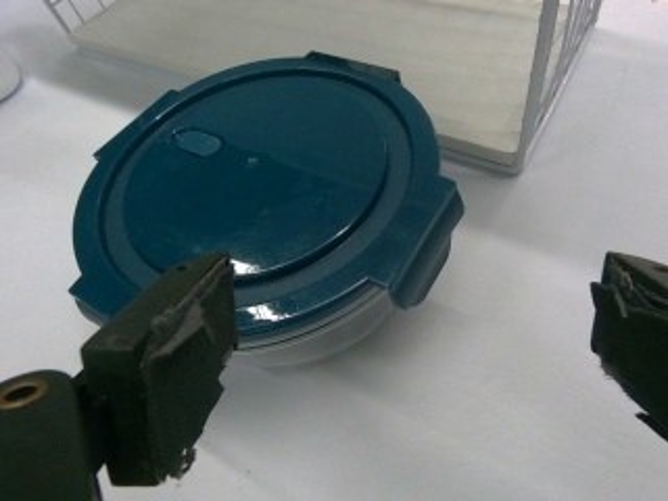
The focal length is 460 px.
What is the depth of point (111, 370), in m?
0.063
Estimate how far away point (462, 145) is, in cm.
25.3
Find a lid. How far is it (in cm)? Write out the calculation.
Location: (272, 168)
Edges: (76, 248), (436, 158)
Size in the image = sqrt((436 - 76)^2 + (248 - 158)^2) = 371 px
Actual size ≈ 14.0 cm
Depth = focal length * actual size / size in the image = 460 * 14.0 / 371 = 17.4 cm
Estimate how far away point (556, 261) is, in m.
0.223
